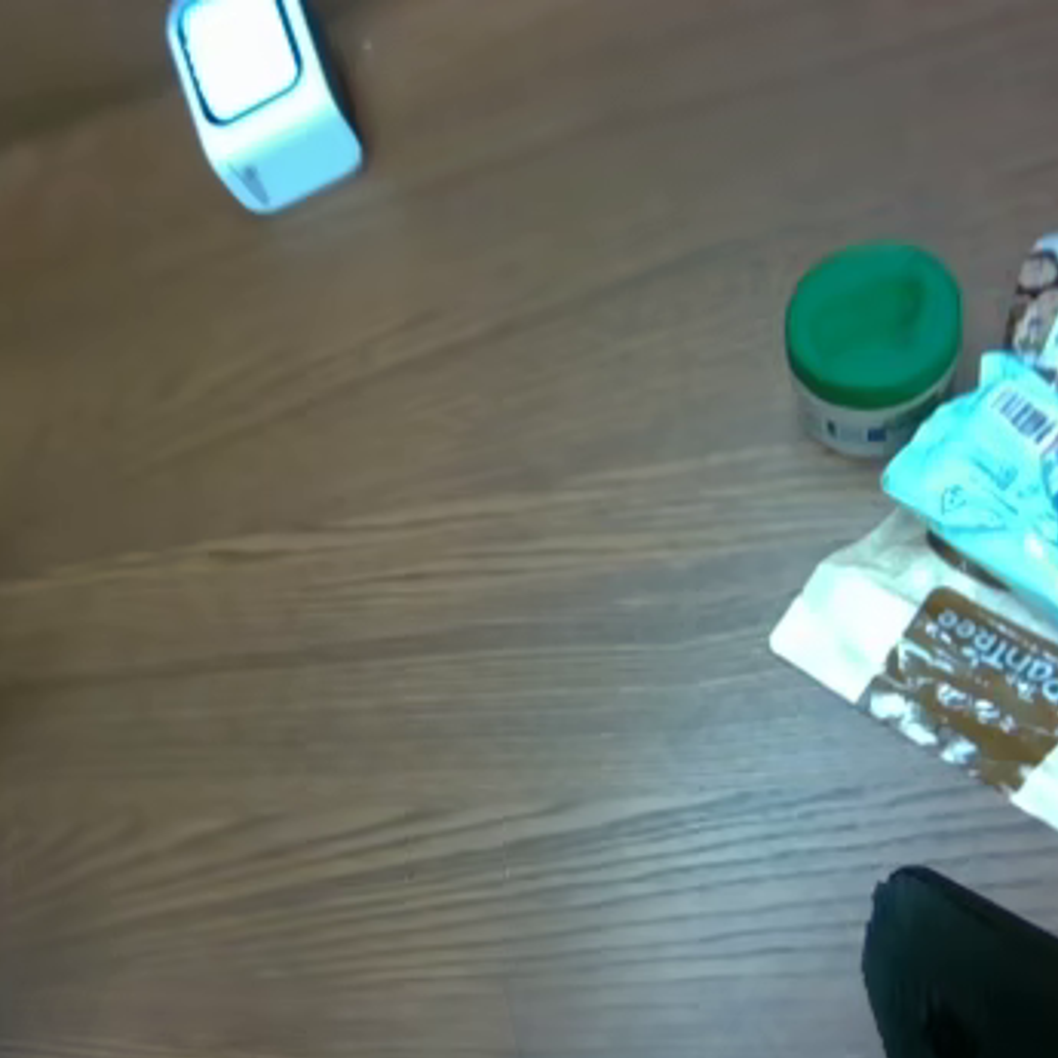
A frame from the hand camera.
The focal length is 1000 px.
Compared with the white barcode scanner, the green-lidded jar is, in distance from the camera, closer.
The side of the image the green-lidded jar must move toward to reach the white barcode scanner is the left.
Vertical direction in the photo, the green-lidded jar to the white barcode scanner: up.
